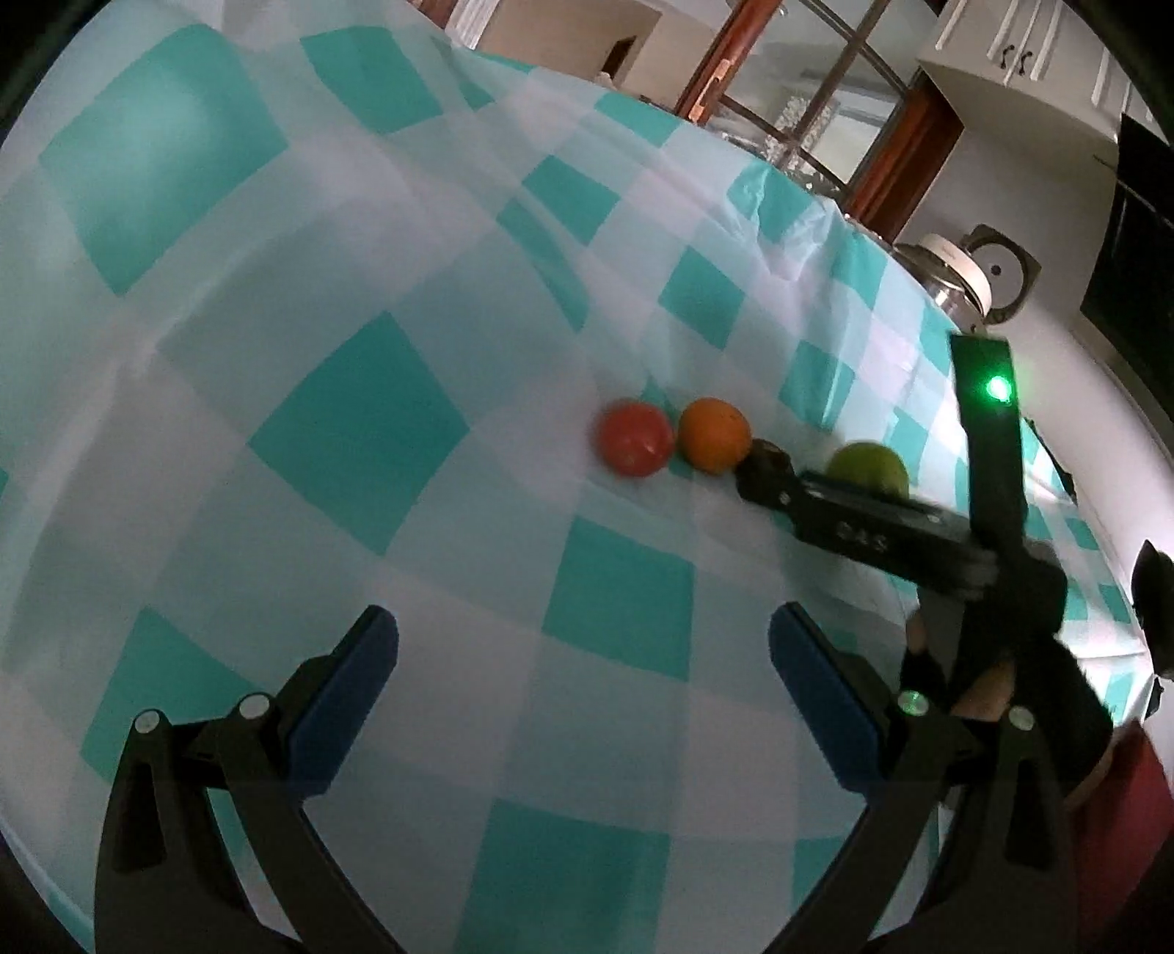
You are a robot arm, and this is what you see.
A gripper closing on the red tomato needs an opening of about 3.7cm.
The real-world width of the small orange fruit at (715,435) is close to 4.0cm.
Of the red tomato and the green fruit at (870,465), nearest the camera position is the red tomato.
